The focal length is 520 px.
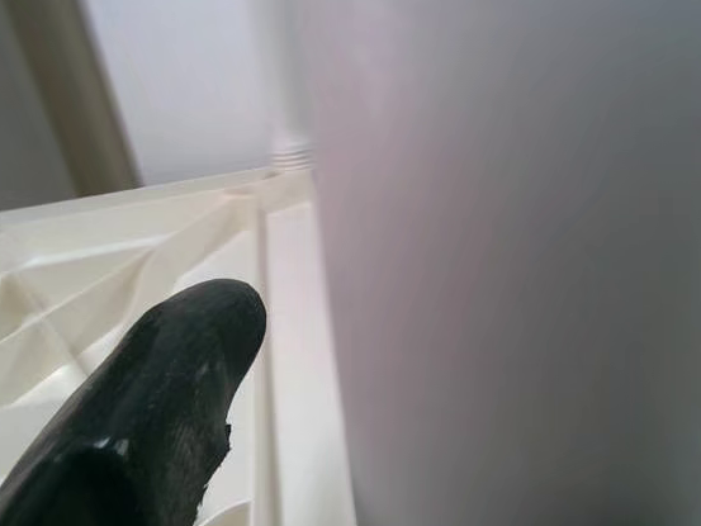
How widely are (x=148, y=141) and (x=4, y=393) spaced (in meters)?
0.29

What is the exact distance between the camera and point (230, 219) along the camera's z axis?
0.40m

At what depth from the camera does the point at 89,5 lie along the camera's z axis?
44.8cm

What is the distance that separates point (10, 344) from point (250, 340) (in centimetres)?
26.1

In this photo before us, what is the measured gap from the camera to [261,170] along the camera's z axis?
464mm

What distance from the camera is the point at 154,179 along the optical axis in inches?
19.53

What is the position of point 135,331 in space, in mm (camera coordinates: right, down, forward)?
(-30, 10, 74)

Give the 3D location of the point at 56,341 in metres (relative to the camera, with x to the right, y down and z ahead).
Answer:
(-0.161, 0.043, 0.288)

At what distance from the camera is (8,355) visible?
27.5 centimetres

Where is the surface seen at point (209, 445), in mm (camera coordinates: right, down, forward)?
(-18, 24, 69)

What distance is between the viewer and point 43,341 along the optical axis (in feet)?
0.94

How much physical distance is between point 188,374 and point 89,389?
0.01 m

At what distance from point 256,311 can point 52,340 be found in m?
0.25

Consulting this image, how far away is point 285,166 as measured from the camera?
18.43 inches

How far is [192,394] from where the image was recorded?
68 millimetres

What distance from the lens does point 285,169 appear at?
46.6 centimetres

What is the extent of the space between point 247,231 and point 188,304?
0.30 meters
